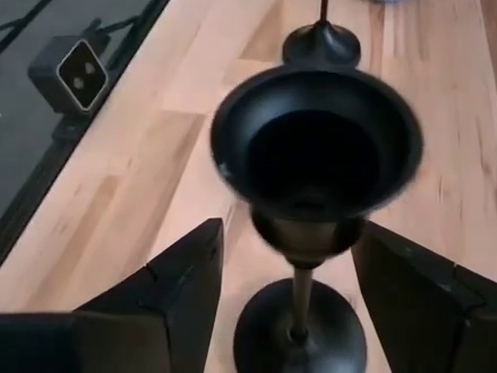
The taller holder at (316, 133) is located 35 millimetres from the end effector's fingertips.
